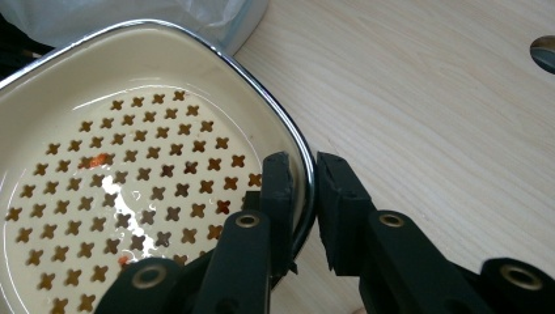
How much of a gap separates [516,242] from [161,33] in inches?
10.70

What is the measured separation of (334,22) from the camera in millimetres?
301

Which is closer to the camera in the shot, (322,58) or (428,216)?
(428,216)

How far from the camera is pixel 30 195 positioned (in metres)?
0.133

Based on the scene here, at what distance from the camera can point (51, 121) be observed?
0.485 feet

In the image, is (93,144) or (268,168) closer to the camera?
(268,168)

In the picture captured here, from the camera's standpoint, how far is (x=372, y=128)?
251 mm

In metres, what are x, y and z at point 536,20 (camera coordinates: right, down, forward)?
(0.263, -0.139, 0.289)

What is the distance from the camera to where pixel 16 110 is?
5.26 inches

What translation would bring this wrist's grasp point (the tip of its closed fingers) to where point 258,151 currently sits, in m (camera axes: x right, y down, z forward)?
(-0.018, -0.009, 0.023)

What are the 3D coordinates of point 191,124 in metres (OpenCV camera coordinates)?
(-0.043, -0.016, 0.144)

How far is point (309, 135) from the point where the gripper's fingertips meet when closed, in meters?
0.142

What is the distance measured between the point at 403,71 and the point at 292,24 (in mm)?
125

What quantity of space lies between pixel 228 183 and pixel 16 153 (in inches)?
4.31

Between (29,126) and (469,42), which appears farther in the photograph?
(469,42)

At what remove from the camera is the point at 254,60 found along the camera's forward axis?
0.286 metres

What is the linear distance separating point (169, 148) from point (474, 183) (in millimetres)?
230

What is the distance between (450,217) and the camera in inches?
8.58

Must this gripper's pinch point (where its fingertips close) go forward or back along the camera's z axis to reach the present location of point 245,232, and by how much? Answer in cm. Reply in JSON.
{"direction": "back", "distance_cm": 4.6}

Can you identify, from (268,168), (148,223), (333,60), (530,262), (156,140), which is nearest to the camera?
(268,168)

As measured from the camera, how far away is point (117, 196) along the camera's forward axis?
12.7cm

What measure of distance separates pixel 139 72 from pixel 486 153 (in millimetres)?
267

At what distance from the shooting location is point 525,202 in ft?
0.721

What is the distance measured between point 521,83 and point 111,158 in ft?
1.107

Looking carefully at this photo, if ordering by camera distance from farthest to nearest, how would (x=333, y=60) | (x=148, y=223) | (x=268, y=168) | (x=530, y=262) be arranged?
(x=333, y=60), (x=530, y=262), (x=148, y=223), (x=268, y=168)

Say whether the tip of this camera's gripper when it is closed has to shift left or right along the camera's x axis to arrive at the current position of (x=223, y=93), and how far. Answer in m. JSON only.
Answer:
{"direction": "left", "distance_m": 0.036}

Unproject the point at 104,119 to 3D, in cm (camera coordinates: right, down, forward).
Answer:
(-9.2, -2.0, 15.0)
